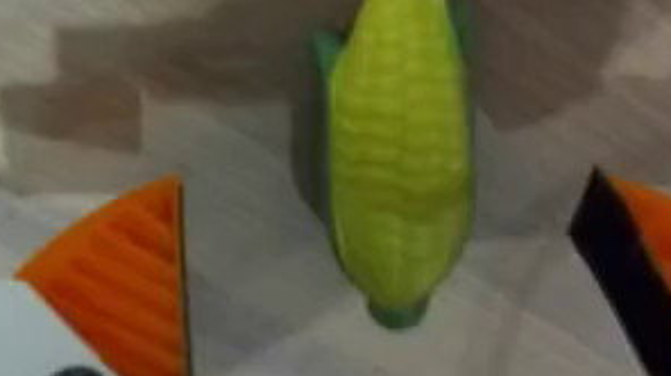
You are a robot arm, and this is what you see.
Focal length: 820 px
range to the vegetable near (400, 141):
18 centimetres
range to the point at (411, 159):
18 centimetres
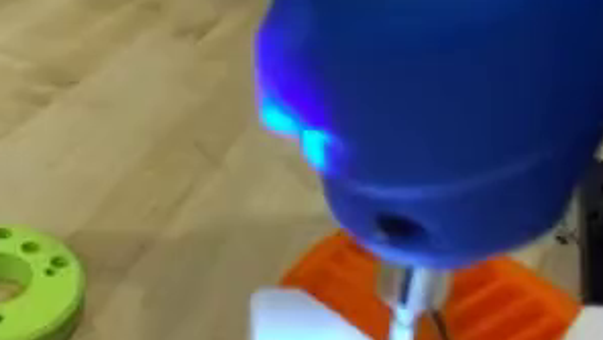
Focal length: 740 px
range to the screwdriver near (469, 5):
10 centimetres
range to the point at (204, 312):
39 centimetres
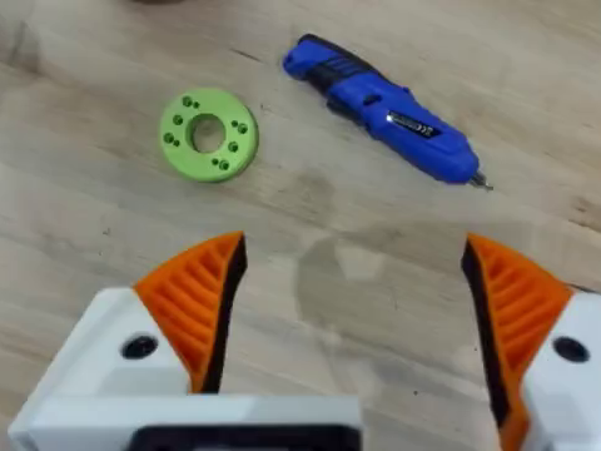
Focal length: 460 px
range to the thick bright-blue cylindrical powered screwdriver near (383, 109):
40 centimetres
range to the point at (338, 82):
41 centimetres
